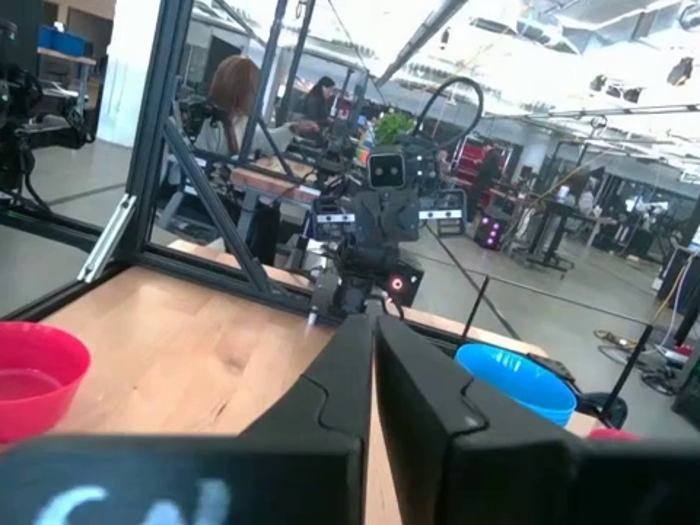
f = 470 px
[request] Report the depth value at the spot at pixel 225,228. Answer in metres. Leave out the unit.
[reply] 0.747
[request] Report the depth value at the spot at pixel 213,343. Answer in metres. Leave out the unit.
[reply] 0.605
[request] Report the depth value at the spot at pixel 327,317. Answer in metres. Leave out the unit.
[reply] 0.755
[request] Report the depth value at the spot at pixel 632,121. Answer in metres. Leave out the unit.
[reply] 4.582
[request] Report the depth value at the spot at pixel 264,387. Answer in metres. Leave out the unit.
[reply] 0.543
